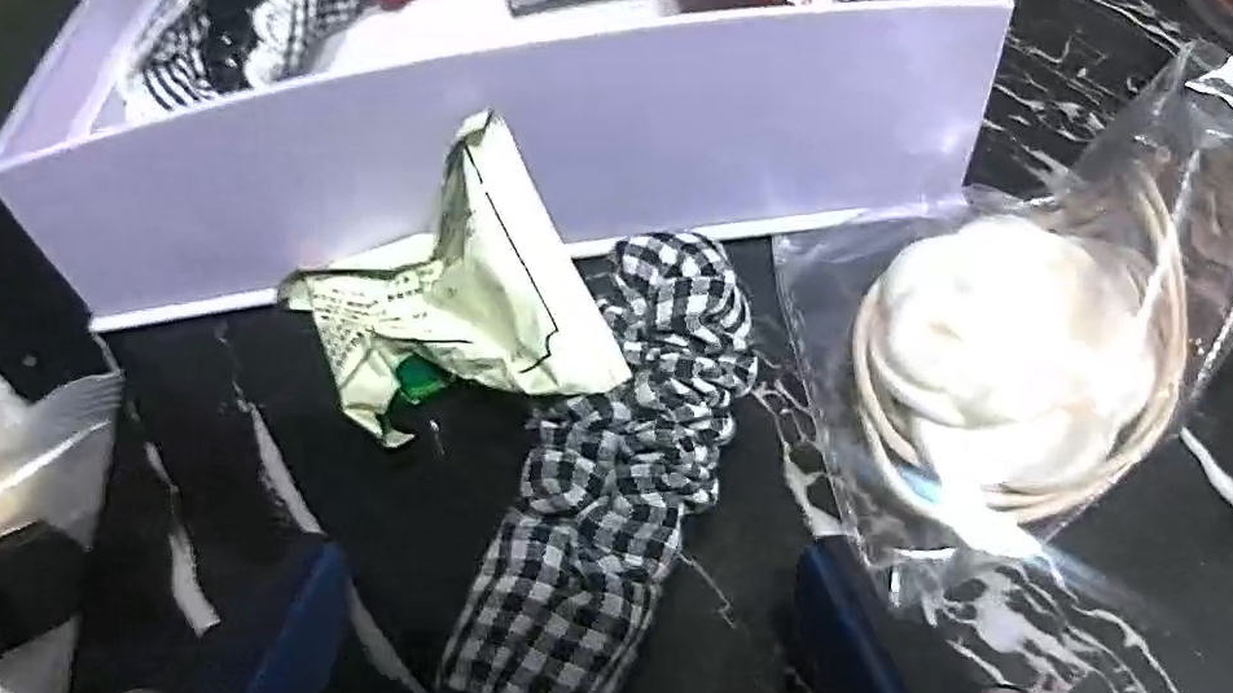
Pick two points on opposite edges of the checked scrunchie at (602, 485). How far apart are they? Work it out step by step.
True size ≈ 2.9 cm
Edges: (523, 464), (682, 543)
Size in the image = √((682 - 523)² + (543 - 464)²) = 178 px
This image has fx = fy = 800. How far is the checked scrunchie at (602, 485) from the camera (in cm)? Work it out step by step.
Depth = focal length · true size / size in the image = 800 · 2.9 / 178 = 13.0 cm
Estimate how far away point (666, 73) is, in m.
0.14
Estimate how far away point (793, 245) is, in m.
0.17
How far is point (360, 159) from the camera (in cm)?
15.0
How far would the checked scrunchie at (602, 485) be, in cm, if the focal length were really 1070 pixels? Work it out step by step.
Depth = focal length · true size / size in the image = 1070 · 2.9 / 178 = 17.4 cm
